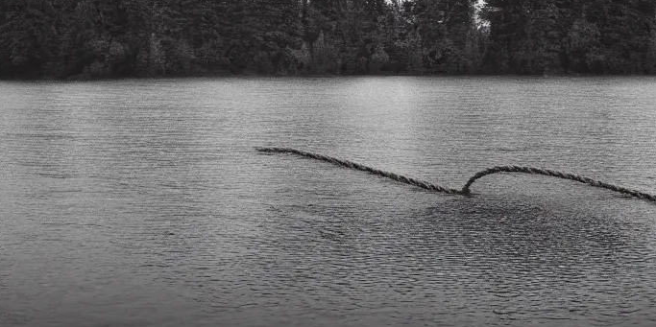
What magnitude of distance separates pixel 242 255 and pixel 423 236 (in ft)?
4.37

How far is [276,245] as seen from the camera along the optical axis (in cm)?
589

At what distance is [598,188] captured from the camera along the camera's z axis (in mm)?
8332

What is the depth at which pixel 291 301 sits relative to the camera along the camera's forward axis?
14.7ft

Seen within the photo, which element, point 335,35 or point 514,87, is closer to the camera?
point 514,87

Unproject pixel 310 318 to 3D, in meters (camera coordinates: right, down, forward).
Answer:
(-0.08, 0.74, 4.18)

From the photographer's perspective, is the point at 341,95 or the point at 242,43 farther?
the point at 242,43

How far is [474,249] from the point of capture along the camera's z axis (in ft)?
18.6

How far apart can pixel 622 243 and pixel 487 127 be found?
10.8 meters

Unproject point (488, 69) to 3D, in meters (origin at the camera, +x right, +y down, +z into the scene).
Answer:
(13.47, -7.91, 72.95)

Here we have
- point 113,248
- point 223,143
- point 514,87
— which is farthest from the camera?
point 514,87

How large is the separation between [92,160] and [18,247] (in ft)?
18.4

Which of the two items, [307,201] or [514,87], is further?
[514,87]

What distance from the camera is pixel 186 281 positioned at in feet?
16.2

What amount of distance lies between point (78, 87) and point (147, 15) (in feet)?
92.9

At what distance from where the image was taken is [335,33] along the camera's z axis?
7793 centimetres

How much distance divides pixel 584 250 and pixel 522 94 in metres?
27.7

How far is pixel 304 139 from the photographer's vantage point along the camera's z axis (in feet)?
48.1

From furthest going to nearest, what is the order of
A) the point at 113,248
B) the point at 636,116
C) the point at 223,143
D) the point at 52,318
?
the point at 636,116
the point at 223,143
the point at 113,248
the point at 52,318

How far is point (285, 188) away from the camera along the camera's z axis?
8.74 m

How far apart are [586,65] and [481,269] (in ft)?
225

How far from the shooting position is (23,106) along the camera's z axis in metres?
26.8

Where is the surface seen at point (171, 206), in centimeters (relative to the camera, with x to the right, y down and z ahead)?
(-133, 37, 760)
